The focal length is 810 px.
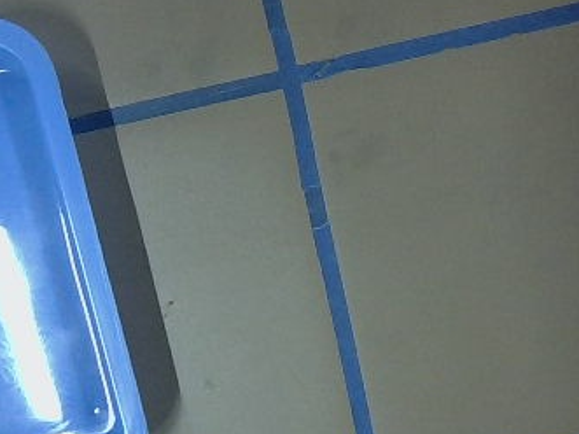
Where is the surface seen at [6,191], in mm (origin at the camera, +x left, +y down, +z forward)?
(160, -14, 463)

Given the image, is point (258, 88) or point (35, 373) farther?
point (35, 373)

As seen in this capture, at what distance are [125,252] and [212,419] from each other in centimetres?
11.0

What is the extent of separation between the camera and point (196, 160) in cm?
45.5

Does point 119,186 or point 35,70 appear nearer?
point 35,70

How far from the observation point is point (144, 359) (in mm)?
474

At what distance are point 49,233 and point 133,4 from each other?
137 millimetres

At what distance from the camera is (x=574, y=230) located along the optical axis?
0.45 m

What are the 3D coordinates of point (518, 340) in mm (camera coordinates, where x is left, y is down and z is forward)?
(-131, 71, 458)

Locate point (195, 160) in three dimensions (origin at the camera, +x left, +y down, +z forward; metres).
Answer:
(0.053, -0.032, 0.455)

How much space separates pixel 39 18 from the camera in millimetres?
450

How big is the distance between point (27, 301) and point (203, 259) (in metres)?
0.11

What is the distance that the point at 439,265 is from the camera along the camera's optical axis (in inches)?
17.91

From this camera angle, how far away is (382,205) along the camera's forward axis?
45.2 cm

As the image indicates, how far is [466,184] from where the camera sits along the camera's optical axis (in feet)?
1.47

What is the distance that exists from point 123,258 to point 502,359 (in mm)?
225

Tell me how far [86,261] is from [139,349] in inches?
2.65

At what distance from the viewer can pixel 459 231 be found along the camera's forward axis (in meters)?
0.45

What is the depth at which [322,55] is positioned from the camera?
443mm

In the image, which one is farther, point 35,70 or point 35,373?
point 35,373

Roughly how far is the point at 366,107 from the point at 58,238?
18.9 cm
